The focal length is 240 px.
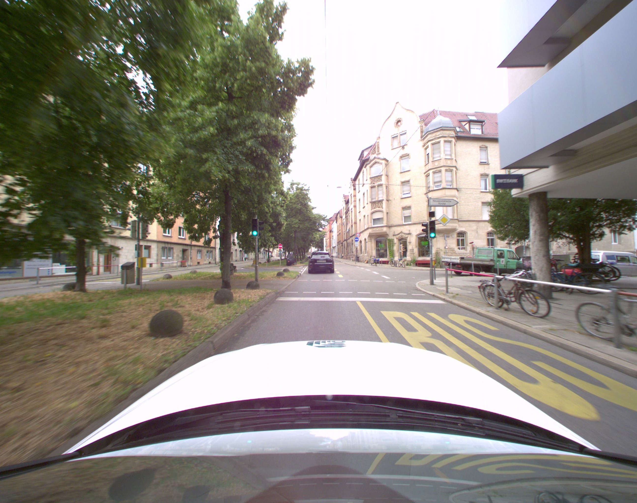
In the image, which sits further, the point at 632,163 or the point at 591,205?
the point at 591,205

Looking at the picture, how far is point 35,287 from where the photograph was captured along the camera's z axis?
13272 millimetres

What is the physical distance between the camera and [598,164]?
560cm

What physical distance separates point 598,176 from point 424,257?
2333 centimetres

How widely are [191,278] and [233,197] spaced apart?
7.73 metres

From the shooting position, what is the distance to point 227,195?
8456 mm

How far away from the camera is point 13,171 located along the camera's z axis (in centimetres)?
353

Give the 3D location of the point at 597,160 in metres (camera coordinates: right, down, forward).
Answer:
(6.48, -2.08, 5.62)

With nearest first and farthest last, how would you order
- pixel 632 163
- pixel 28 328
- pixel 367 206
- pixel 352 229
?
pixel 28 328 < pixel 632 163 < pixel 367 206 < pixel 352 229

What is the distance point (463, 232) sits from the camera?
27766 mm

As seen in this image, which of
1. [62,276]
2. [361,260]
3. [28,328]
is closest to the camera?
[28,328]

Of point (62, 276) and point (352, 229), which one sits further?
point (352, 229)

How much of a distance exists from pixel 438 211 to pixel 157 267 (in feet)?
106

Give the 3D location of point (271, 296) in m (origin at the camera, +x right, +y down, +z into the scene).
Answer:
(-1.66, 1.49, 7.72)

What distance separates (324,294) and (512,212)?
33.1ft

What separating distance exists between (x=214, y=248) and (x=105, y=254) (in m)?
41.3

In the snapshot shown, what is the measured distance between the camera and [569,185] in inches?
276

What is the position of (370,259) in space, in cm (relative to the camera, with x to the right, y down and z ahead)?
(650, 135, 3257)

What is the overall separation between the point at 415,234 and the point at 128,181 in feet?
94.2

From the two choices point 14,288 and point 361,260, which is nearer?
point 14,288

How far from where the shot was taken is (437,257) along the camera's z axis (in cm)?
2723

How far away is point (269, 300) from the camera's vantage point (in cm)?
742

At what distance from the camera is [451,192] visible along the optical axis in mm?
26504
